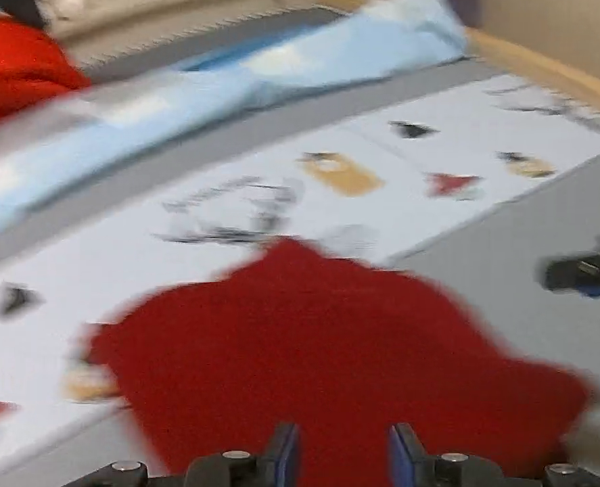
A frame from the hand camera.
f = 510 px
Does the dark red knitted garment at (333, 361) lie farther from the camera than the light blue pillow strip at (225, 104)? No
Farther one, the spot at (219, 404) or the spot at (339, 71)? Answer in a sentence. Comparing the spot at (339, 71) and the spot at (219, 404), the more distant object is the spot at (339, 71).
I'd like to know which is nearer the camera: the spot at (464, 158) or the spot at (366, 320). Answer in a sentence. In the depth comparison of the spot at (464, 158) and the spot at (366, 320), the closer one is the spot at (366, 320).
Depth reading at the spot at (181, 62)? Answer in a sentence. The camera sees the spot at (181, 62) at a depth of 1.096 m.
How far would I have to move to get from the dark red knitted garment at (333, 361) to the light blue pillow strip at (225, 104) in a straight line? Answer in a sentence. The straight-line distance between the dark red knitted garment at (333, 361) and the light blue pillow strip at (225, 104) is 0.562 m.
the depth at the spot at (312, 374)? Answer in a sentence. The range from the camera to the spot at (312, 374) is 0.393 m.
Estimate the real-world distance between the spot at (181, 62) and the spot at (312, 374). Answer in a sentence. The real-world distance between the spot at (181, 62) and the spot at (312, 374) is approximately 0.924 m.
